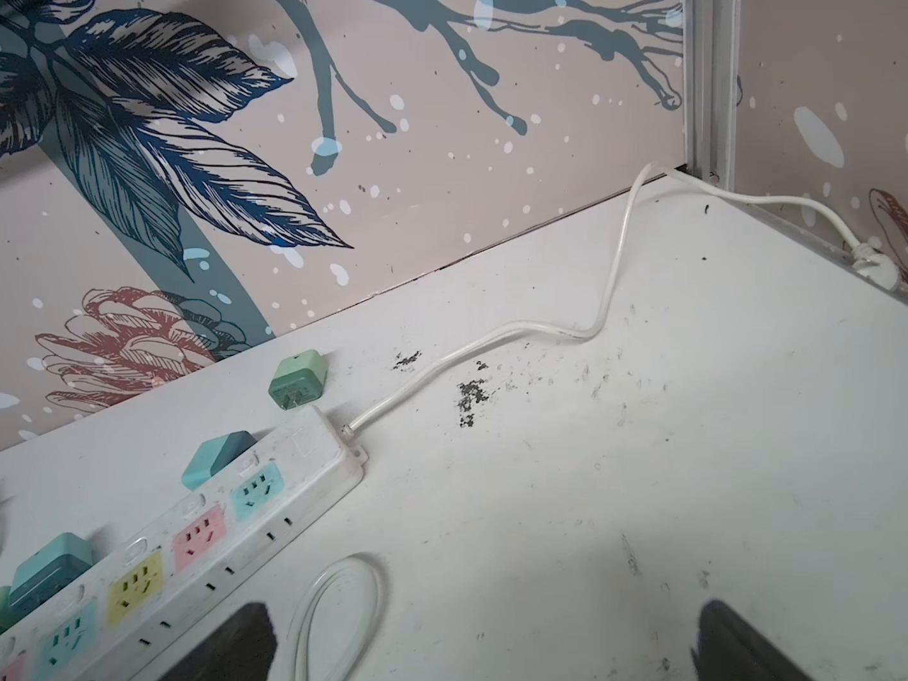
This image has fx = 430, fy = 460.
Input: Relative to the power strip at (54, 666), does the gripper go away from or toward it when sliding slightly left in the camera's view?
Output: Toward
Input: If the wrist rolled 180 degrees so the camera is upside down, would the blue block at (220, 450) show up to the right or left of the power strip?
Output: Left
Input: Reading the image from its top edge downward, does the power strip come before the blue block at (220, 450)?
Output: No
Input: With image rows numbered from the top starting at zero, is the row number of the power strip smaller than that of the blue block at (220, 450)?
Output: No
